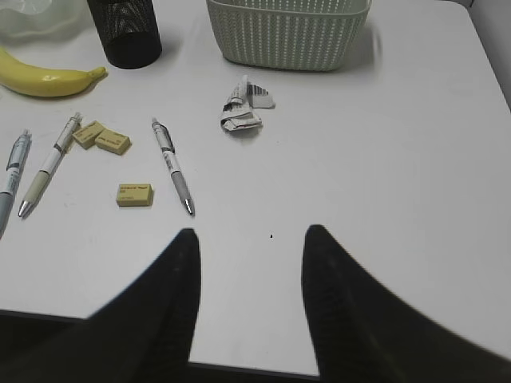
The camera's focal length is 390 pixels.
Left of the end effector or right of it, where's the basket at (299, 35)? Right.
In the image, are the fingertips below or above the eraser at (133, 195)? Below.
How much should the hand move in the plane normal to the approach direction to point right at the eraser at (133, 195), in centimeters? Left 11.1 cm; down 9.9 cm.
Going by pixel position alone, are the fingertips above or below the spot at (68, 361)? Above.
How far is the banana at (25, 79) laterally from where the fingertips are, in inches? Left 10.0 in.
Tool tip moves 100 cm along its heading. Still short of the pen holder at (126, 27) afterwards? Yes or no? No.
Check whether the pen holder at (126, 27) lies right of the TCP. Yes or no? No.
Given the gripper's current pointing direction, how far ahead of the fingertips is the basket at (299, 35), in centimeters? About 38.5 cm.
